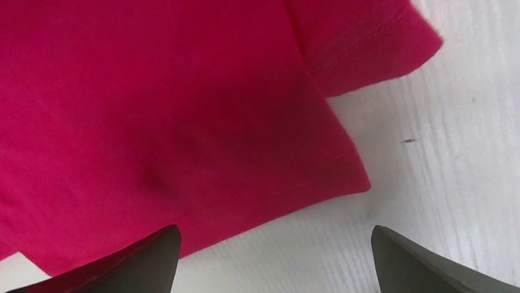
Question: Left/right offset of the cloth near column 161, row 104 with respect to the end effector? Answer in m.
Answer: 0.047 to the left

Question: By how much should the gripper move forward to bring its tips level with the cloth? Answer in m. Digits only.
Answer: 0.038

